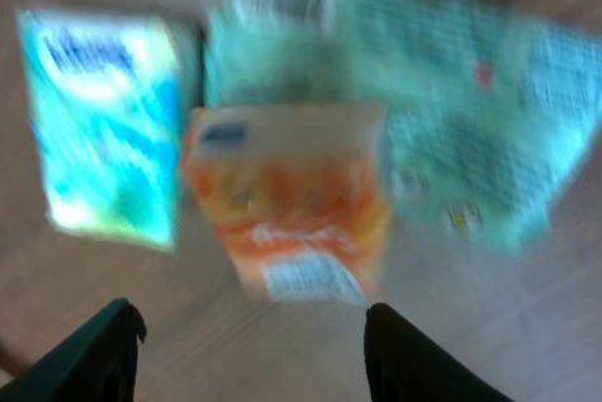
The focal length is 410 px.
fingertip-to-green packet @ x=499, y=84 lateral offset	6.5cm to the right
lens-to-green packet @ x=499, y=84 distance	11.1cm
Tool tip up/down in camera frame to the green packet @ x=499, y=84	up
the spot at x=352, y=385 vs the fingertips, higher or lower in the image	lower
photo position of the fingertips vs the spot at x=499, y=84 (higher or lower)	lower
